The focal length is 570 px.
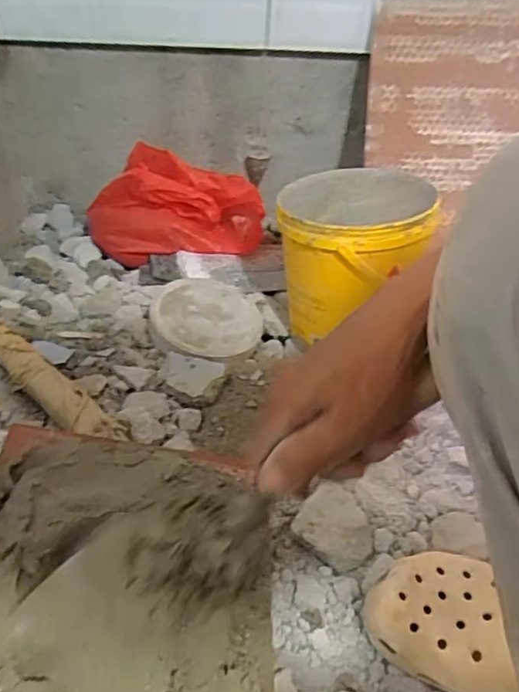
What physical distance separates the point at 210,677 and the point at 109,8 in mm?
929

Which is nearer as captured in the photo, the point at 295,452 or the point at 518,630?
the point at 295,452

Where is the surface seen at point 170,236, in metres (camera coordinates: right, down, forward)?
(-0.143, -0.174, 0.904)

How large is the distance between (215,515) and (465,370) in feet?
0.652

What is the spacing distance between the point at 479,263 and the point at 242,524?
23.3cm

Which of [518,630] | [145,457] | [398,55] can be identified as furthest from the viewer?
[398,55]

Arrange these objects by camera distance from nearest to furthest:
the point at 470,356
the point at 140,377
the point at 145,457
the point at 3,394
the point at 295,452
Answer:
the point at 470,356 < the point at 295,452 < the point at 145,457 < the point at 3,394 < the point at 140,377

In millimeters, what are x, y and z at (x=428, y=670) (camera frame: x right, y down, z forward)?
(130, 252, 446)

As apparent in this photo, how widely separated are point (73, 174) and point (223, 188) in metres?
0.348

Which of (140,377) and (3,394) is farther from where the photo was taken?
(140,377)

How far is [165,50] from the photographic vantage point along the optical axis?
2.886 ft

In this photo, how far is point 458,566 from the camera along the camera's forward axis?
0.499 m

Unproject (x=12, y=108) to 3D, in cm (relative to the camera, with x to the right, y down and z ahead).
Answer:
(-40.6, -39.0, 92.0)

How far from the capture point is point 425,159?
854 millimetres

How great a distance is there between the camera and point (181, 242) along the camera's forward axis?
2.987 feet

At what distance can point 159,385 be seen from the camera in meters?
0.671

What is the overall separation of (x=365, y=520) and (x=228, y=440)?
0.544 ft

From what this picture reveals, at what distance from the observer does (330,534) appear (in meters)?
0.533

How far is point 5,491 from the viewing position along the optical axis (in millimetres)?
465

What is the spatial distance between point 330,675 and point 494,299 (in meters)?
0.372

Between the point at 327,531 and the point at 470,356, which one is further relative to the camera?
the point at 327,531

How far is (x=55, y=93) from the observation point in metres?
0.928

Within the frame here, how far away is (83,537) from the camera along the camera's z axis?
43.6cm
